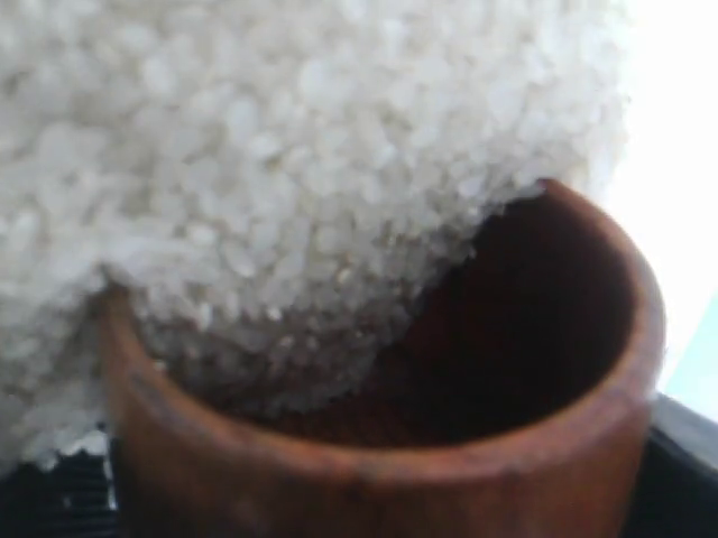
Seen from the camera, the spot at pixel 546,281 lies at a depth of 9.5 cm.
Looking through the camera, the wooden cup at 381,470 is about 5.3 cm away.
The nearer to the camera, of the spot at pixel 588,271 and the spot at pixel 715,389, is the spot at pixel 588,271.
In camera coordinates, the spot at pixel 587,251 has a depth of 8.7 cm.
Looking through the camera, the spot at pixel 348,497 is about 5.3 cm away.
